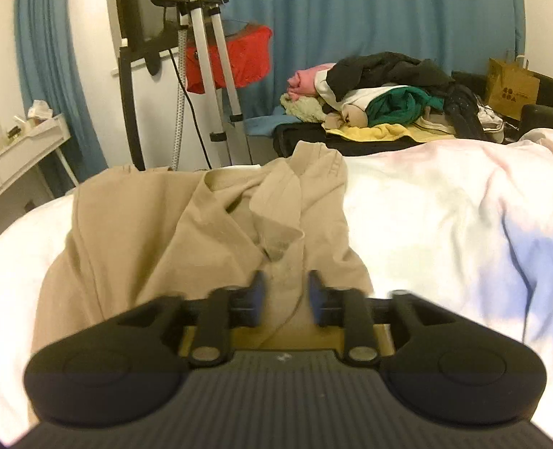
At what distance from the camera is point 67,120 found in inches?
45.60

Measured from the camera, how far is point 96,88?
1193mm

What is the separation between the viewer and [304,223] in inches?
6.59

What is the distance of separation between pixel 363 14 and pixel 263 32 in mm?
605

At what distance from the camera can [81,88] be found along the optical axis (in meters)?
1.140

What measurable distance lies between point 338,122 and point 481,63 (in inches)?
42.98

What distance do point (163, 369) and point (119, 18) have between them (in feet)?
5.860

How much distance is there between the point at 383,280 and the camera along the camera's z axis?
168mm

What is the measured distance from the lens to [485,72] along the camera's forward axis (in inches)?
39.11

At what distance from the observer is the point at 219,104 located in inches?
28.89

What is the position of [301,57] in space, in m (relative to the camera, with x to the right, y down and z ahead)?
(0.111, -0.772, 1.066)

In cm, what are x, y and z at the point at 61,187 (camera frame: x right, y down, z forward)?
(-146.8, -23.6, 136.9)

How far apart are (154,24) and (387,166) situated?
1.618m

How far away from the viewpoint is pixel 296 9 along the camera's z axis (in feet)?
3.015

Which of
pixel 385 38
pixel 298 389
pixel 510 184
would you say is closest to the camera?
pixel 298 389

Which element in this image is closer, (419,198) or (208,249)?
(208,249)

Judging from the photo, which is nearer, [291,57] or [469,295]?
[469,295]

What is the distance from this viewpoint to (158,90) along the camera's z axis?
4.035 feet

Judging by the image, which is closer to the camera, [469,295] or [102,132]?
[469,295]

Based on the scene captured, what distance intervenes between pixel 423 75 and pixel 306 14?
619 millimetres

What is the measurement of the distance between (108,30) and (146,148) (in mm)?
798

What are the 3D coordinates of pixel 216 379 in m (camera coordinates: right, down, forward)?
(-0.013, 0.034, 0.050)

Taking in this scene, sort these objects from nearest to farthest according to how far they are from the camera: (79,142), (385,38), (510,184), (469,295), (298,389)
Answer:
(298,389) → (469,295) → (510,184) → (385,38) → (79,142)
